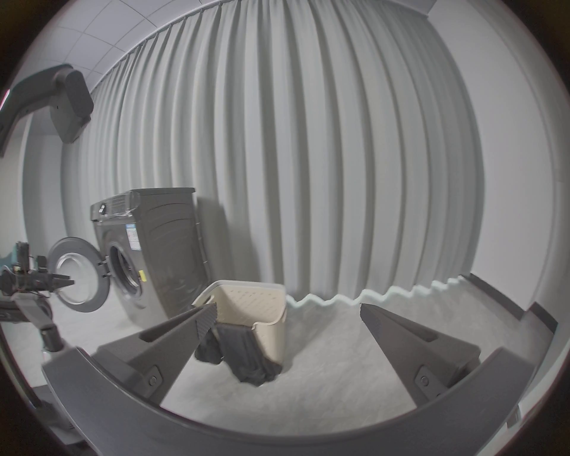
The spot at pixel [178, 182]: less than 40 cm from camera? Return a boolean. False
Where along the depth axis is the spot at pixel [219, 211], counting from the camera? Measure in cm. Approx. 101.0 cm.
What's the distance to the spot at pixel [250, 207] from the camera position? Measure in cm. Approx. 99.4 cm.
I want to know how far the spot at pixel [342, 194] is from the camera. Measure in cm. Approx. 89.0 cm.
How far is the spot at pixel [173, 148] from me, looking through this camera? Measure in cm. Approx. 86.2 cm.
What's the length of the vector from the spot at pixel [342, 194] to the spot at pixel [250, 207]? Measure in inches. Approx. 23.1 in.
